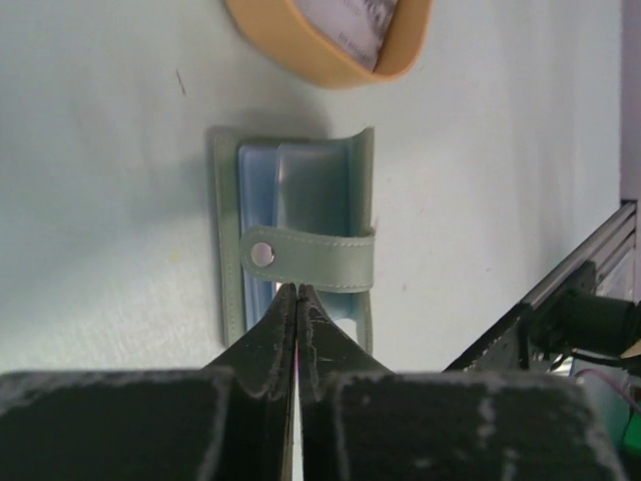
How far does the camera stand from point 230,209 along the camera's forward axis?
0.202m

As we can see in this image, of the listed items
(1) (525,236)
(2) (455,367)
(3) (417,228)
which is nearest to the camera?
(3) (417,228)

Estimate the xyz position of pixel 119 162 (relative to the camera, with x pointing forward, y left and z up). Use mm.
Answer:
(167, 80, 31)

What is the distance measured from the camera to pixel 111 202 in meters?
0.166

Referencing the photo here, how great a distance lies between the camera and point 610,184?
1.963 feet

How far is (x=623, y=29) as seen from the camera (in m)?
0.625

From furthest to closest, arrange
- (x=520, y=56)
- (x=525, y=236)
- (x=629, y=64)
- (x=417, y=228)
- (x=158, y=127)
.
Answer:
1. (x=629, y=64)
2. (x=525, y=236)
3. (x=520, y=56)
4. (x=417, y=228)
5. (x=158, y=127)

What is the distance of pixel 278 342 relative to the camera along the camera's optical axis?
92 millimetres

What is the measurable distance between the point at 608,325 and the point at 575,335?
3.3 cm

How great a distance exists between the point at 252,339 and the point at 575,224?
530mm

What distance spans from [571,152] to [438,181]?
26.5cm

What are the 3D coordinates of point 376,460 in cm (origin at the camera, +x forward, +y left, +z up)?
(3.0, -0.4, -1.5)

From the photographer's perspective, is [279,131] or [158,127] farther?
[279,131]

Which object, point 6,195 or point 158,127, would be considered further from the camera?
point 158,127

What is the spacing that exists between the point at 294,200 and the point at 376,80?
68mm

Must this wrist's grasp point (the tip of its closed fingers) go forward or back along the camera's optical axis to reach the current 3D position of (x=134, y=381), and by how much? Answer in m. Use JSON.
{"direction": "back", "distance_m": 0.117}

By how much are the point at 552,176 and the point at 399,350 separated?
283 mm

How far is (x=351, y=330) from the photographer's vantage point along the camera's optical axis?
0.265 m

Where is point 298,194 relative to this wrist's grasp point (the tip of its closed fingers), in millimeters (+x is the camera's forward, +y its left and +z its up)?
(69, 3, 41)

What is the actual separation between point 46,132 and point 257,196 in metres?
0.089

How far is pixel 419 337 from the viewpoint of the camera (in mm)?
320

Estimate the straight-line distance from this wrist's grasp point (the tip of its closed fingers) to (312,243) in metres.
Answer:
0.021

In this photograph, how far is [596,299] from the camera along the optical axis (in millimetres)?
471

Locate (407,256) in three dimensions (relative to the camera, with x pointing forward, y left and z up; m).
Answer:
(0.301, -0.060, -0.011)

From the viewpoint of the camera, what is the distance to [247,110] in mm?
204

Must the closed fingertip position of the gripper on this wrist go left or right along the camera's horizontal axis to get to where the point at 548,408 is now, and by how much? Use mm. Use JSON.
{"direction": "right", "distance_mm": 25}

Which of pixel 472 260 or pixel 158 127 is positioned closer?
pixel 158 127
